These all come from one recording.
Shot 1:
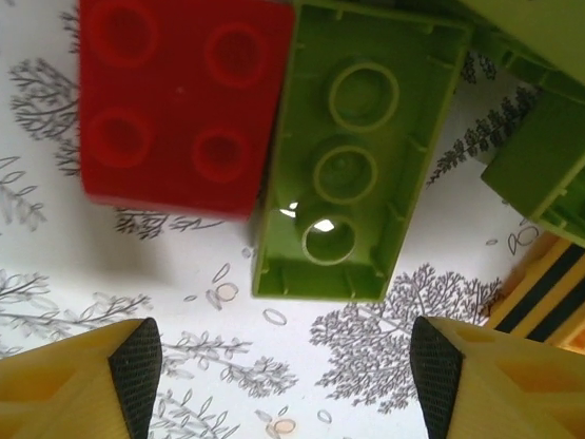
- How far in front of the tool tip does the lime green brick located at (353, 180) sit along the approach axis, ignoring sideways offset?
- 0.8 cm
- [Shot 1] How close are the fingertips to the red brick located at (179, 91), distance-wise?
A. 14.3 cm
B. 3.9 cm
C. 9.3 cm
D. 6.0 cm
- D
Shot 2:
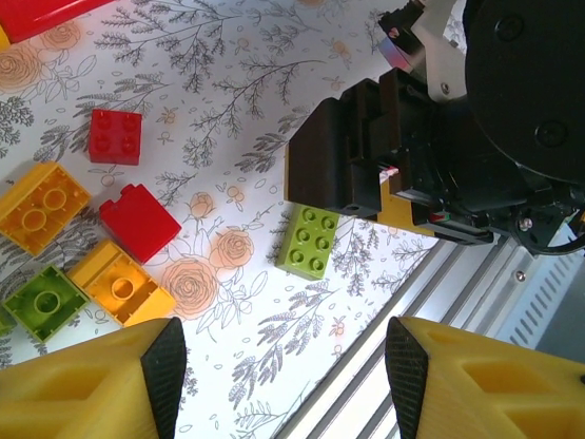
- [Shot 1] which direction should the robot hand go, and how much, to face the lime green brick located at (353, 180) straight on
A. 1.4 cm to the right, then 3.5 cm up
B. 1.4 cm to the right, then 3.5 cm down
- A
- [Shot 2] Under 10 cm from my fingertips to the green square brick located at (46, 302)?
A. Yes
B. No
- B
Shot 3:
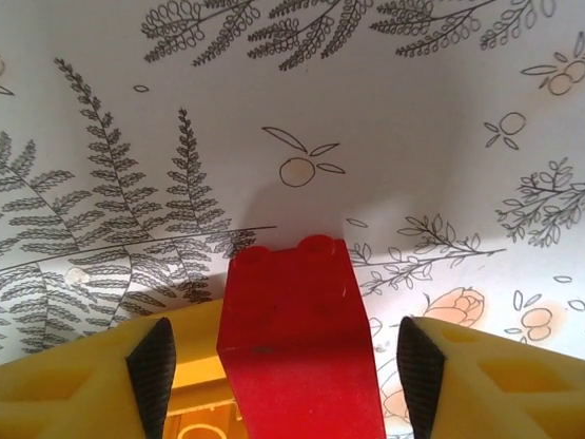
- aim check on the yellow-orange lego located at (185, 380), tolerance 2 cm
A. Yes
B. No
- B
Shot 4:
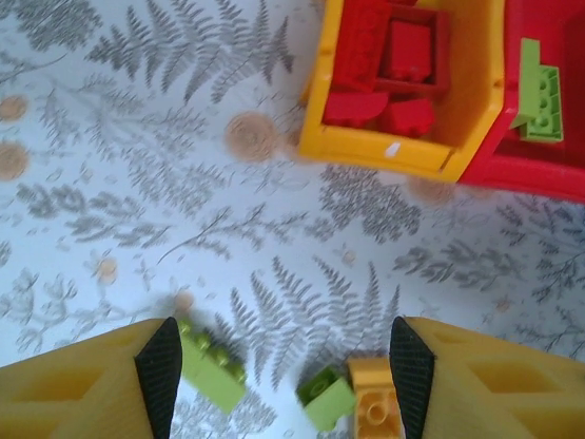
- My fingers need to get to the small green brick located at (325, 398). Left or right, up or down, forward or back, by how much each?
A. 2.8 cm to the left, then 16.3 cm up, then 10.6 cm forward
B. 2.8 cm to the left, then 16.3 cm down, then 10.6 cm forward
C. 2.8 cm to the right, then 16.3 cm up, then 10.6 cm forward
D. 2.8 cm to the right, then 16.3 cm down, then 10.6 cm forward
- D
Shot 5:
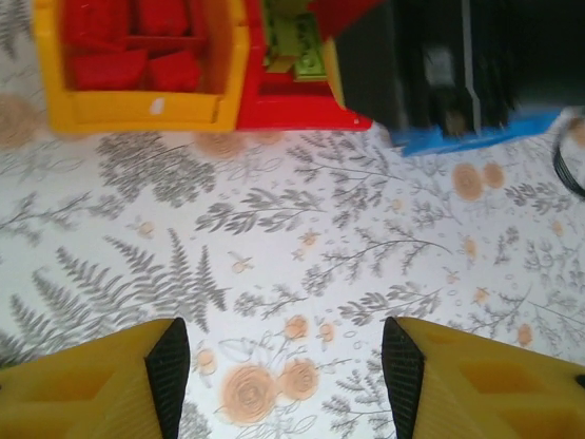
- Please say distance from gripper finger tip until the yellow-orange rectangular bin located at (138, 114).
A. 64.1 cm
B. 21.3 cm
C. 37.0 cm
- B
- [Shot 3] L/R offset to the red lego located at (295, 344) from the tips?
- 0.2 cm to the right
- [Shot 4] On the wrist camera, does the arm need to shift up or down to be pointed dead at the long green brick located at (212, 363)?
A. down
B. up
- A
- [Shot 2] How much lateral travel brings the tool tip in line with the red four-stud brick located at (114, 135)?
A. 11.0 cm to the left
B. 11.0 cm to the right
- A
